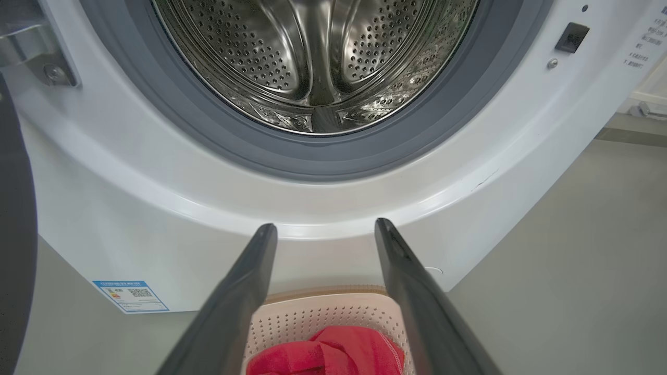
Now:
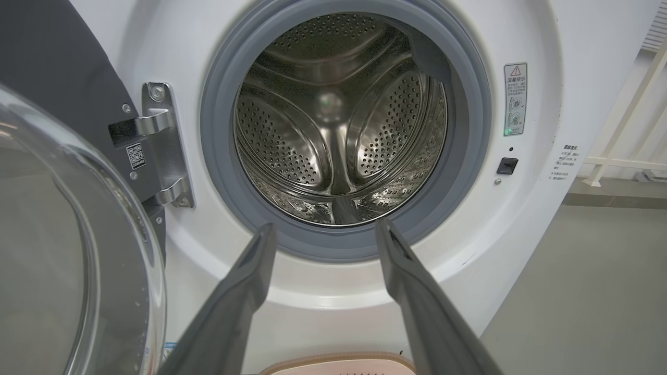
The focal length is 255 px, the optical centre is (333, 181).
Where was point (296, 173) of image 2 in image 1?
[264, 73]
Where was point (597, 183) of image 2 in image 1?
hidden
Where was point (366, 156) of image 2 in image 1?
[355, 53]
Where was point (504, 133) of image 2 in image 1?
out of view
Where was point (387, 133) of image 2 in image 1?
[385, 20]
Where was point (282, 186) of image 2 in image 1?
[246, 91]
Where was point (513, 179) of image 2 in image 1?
[573, 62]
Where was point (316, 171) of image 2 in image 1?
[290, 71]
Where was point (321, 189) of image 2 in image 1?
[298, 97]
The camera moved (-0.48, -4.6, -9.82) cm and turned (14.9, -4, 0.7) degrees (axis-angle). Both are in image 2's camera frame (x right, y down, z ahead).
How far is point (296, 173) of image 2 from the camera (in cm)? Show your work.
Same point in image 1: (264, 73)
Lens distortion: small
Without the rotation = (264, 73) rotated by (-14.9, 4, -0.7) degrees = (286, 147)
Disparity in y = 147 − 173 = -26 px
Pixels from centre = 147 − 181 = -34 px
Depth = (focal length × move down − pixels from centre × move ahead) ÷ disparity = (255 × (-4.6) − (-34) × (-9.82)) ÷ (-26) = (-1173 − 333.88) ÷ (-26) = -1506.88 ÷ (-26) = 58.0 cm
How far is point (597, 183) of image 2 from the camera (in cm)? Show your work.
Same point in image 1: hidden, so can't triangulate
Estimated depth ≈ 112.0 cm
